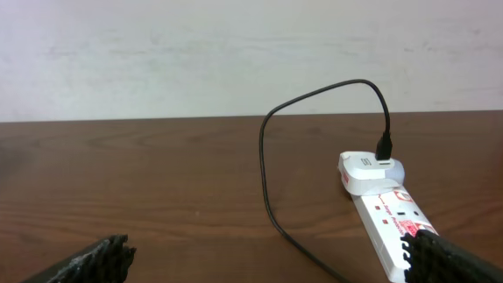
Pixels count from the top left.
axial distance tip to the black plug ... 241 mm
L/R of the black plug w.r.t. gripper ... right
